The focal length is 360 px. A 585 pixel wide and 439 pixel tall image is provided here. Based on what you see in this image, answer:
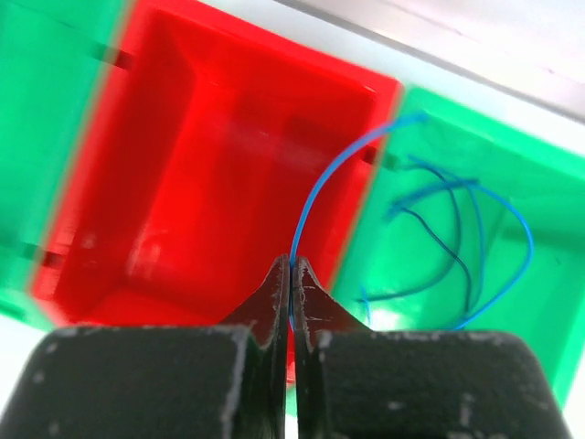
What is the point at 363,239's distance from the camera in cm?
15.6

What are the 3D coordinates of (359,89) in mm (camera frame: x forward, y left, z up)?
(156, -28, 58)

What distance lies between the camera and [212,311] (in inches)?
9.12

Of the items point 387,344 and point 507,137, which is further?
point 507,137

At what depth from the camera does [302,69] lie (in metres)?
0.157

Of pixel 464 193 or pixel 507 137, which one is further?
pixel 464 193

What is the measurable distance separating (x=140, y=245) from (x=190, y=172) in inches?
2.23

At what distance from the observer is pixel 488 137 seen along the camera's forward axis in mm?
156

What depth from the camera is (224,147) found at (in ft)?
0.747

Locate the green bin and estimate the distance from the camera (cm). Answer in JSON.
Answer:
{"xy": [548, 164], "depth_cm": 15.9}

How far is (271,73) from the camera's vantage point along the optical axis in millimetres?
173

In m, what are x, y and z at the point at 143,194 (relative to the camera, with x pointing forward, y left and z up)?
(0.209, 0.089, 0.016)

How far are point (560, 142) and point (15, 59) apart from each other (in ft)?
1.169

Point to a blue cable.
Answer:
(338,164)

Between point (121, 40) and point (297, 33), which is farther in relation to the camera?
point (297, 33)

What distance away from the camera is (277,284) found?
0.109 metres

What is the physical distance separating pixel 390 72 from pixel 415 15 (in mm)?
46

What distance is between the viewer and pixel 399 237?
23.4cm

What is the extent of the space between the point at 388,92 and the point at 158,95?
11.3 cm
